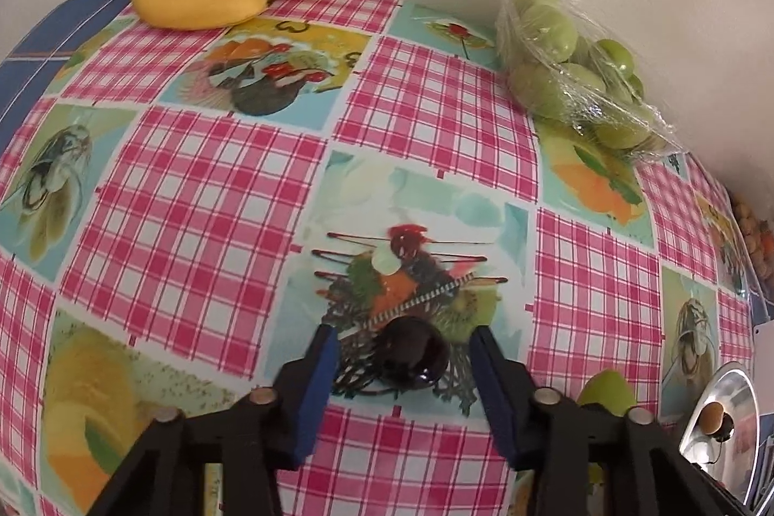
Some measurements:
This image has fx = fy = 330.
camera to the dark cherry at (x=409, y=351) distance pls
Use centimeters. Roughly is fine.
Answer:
12 cm
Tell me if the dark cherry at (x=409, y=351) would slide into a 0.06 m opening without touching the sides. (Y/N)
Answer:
Y
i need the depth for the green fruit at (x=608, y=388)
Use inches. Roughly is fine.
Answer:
5 in
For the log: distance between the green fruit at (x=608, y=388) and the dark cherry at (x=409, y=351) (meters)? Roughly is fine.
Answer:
0.09 m
